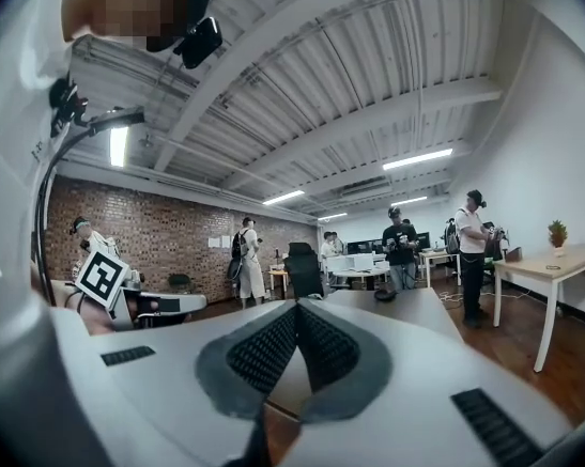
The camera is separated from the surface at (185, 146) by 6 feet.
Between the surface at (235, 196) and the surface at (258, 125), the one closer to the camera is the surface at (258, 125).
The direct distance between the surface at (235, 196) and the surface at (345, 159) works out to 9 feet.
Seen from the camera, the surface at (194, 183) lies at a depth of 9 feet.
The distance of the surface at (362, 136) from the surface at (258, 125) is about 6 feet.
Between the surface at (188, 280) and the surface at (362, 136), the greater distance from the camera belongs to the surface at (188, 280).
